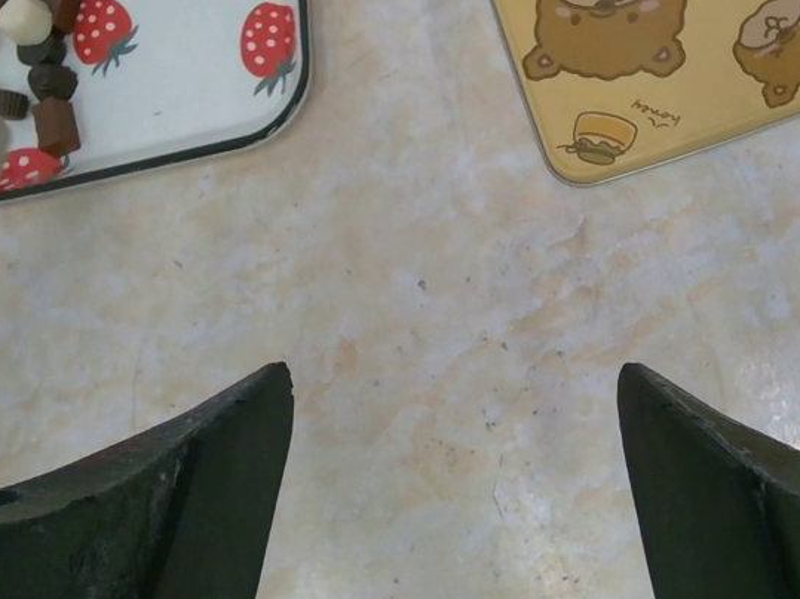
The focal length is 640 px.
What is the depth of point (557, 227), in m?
0.34
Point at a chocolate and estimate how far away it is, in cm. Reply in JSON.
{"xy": [54, 113], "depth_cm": 41.2}
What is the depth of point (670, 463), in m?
0.11
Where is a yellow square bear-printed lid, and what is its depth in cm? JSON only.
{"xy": [687, 33], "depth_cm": 32.8}
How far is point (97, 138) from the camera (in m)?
0.42
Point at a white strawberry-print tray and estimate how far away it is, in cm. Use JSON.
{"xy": [190, 39], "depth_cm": 41.1}
